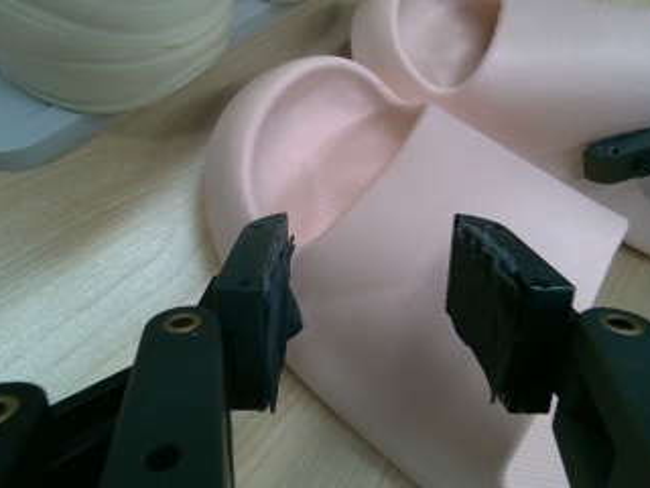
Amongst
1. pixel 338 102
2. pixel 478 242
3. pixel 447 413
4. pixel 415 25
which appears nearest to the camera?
pixel 478 242

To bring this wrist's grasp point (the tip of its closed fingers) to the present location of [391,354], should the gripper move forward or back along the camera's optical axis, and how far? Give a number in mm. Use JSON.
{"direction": "forward", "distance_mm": 19}

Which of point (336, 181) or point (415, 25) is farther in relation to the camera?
point (415, 25)

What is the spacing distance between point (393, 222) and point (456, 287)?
41 millimetres

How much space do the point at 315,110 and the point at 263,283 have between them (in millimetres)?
112

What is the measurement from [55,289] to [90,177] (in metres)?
0.043

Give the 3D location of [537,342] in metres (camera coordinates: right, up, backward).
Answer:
(0.036, -0.017, -0.074)

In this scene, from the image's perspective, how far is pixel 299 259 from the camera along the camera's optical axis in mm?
137

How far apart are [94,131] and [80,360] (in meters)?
0.084

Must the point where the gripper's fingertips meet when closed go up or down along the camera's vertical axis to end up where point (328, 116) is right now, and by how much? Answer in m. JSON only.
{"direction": "up", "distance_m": 0.058}

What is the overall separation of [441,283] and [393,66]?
10.6cm

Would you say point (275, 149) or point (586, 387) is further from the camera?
point (275, 149)

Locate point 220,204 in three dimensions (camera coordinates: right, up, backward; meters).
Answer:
(-0.036, 0.014, -0.150)

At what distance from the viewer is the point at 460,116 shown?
0.191m

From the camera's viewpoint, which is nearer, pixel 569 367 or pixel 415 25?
pixel 569 367

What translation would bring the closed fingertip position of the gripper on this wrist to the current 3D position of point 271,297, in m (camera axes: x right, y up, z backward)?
(-0.021, -0.004, 0.031)

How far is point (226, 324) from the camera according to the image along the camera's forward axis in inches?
2.96

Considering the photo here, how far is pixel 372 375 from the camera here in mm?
135

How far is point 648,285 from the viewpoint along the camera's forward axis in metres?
0.253

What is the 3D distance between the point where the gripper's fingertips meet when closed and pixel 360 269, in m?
0.021

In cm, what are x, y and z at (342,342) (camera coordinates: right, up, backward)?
(0.5, -3.1, -13.7)

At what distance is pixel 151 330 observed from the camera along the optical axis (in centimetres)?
7.1

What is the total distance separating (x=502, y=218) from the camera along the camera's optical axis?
0.135 m

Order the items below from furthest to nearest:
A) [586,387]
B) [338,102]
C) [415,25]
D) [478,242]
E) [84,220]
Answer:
1. [415,25]
2. [338,102]
3. [84,220]
4. [478,242]
5. [586,387]

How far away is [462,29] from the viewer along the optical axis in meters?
0.208

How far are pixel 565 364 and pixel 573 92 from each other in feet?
0.513

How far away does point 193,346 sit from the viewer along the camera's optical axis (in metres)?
0.067
